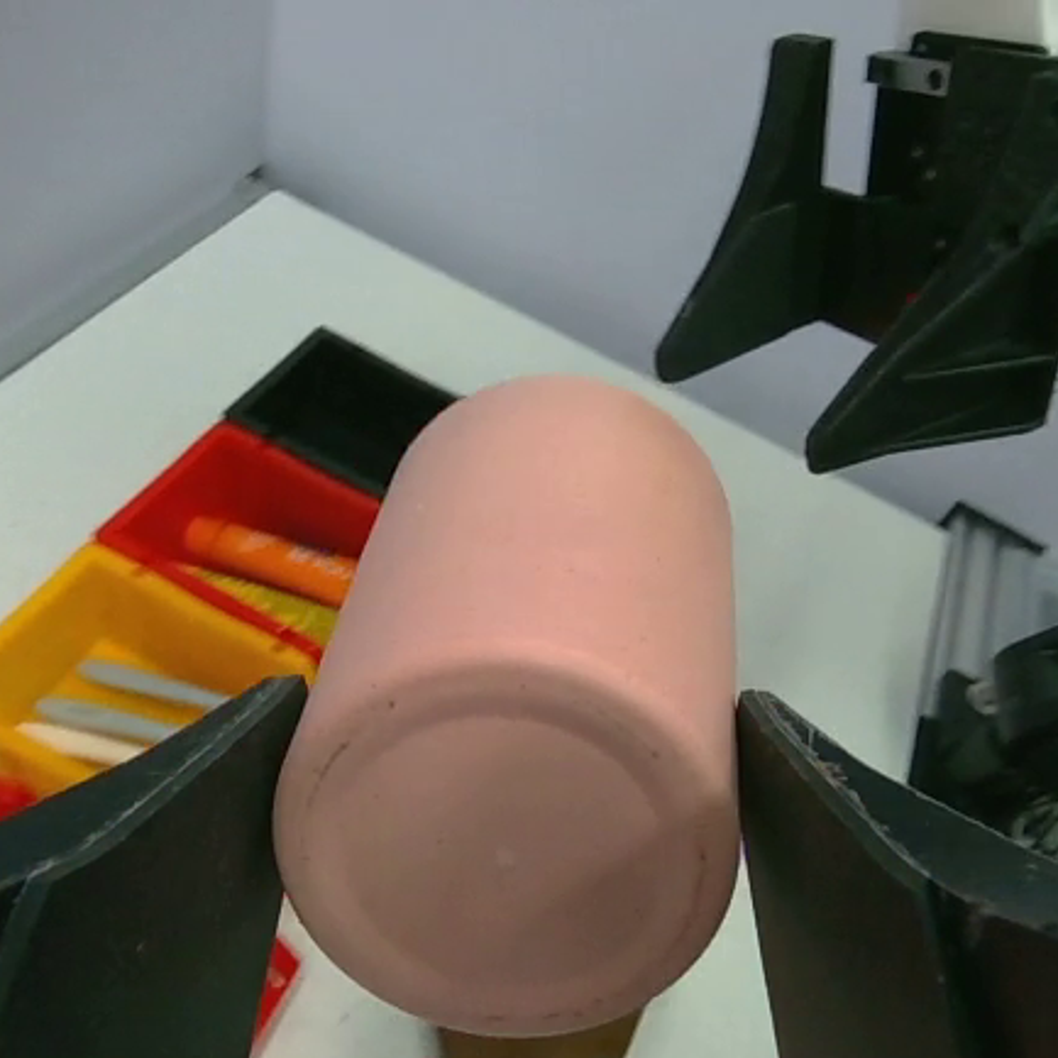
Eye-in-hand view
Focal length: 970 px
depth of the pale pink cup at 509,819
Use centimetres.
12.0 cm
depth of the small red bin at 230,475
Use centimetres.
61.7 cm
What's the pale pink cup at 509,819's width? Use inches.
2.2 in
